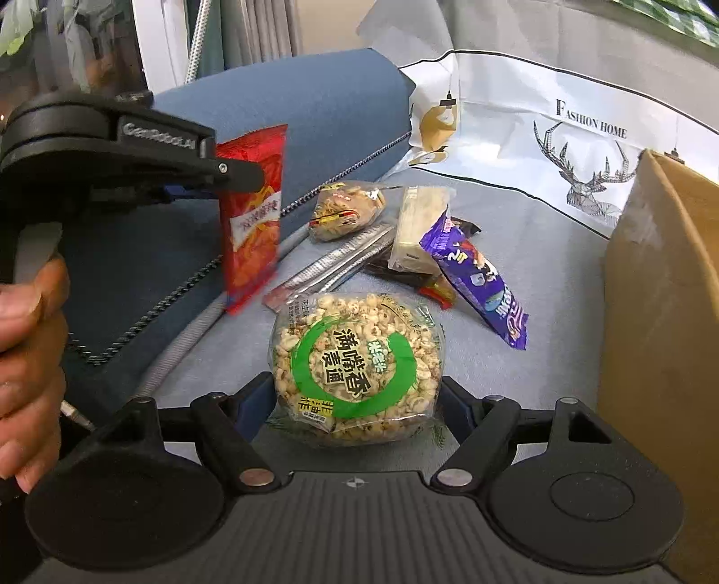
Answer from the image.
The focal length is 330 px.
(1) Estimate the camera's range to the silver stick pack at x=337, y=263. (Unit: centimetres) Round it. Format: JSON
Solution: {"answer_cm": 28}
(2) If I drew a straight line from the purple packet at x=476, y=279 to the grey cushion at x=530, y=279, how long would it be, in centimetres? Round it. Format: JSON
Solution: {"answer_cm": 10}
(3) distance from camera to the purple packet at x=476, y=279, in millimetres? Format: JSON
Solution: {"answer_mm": 200}
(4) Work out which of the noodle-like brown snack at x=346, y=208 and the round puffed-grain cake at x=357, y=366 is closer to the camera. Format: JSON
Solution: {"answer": "round puffed-grain cake"}
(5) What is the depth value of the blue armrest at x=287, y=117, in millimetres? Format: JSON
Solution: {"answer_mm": 264}
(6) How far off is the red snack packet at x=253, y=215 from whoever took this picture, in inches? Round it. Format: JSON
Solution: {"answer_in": 8}
